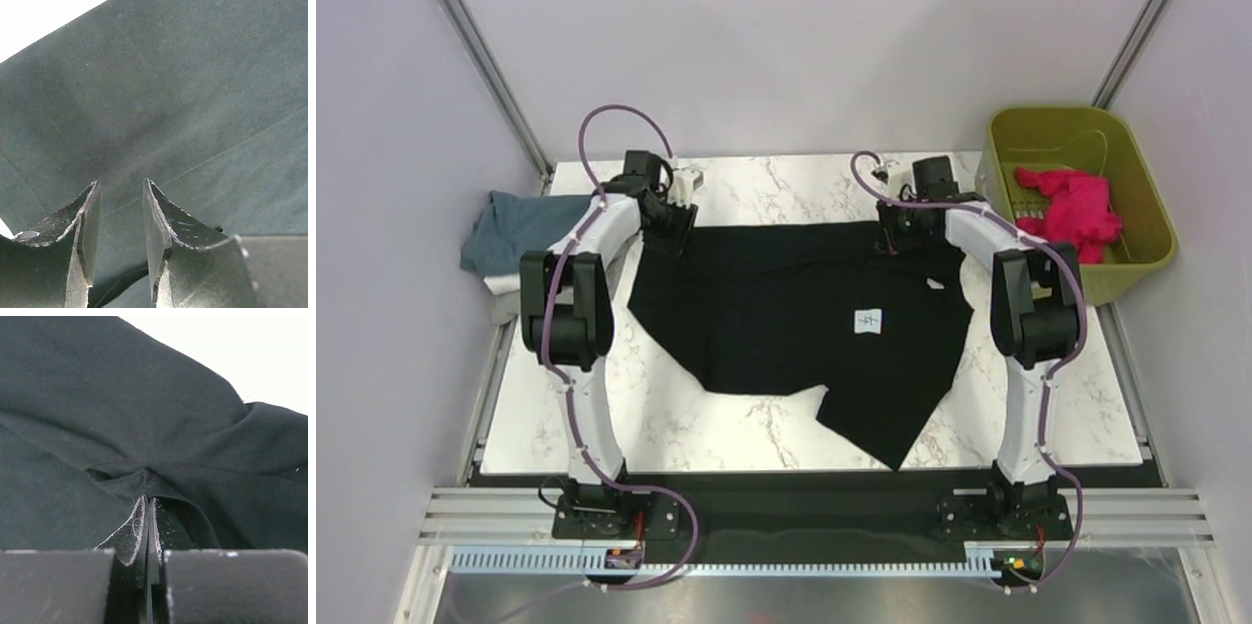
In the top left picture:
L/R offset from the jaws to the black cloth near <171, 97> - right by 3 centimeters
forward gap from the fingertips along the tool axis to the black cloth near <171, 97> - 6 centimeters
